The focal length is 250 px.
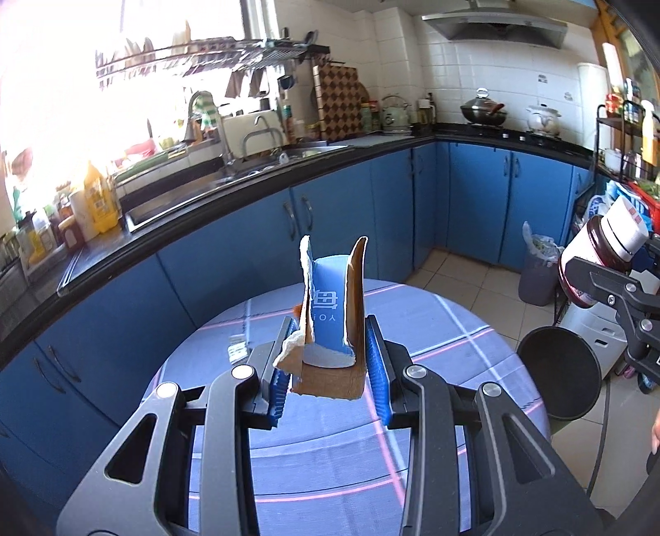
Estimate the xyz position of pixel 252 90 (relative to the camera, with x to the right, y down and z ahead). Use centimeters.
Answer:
(-35.5, -81.3, 93.7)

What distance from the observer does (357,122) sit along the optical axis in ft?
4.225

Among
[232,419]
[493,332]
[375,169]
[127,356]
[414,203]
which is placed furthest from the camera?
[414,203]

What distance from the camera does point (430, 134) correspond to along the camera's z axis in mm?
1271

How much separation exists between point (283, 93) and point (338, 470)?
1385mm

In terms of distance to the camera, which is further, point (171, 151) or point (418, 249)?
point (418, 249)

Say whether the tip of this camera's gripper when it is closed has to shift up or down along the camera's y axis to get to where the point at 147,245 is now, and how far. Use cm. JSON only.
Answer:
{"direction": "up", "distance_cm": 7.5}

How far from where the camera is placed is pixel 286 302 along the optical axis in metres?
0.465

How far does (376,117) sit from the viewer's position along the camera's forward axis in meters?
1.523

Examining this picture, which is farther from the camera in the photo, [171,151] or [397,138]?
[397,138]

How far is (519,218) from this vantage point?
1.125 m

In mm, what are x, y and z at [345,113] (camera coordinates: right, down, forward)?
(90, -828, 1207)

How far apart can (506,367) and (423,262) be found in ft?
4.412

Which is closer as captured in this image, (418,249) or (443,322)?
(443,322)

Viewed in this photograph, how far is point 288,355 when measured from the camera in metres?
0.083

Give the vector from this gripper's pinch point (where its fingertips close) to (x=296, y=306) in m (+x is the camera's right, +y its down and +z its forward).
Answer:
(-0.058, 0.038, 0.321)

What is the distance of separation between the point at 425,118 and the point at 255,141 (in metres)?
1.229

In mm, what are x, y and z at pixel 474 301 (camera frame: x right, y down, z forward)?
(779, 190, 1197)

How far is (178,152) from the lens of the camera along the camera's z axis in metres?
0.707

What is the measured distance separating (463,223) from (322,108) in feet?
3.472

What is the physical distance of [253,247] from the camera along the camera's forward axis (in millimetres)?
610

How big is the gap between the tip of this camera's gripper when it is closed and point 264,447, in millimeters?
224

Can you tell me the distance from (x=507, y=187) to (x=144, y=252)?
1.561m

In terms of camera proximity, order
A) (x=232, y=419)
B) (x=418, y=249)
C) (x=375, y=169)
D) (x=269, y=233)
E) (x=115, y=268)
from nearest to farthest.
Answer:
(x=232, y=419) < (x=115, y=268) < (x=269, y=233) < (x=375, y=169) < (x=418, y=249)

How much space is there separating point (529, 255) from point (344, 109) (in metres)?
1.247

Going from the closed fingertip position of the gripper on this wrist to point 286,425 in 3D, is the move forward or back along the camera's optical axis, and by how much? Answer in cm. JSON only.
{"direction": "forward", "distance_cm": 13.4}

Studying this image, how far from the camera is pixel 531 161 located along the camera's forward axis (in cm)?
92.7
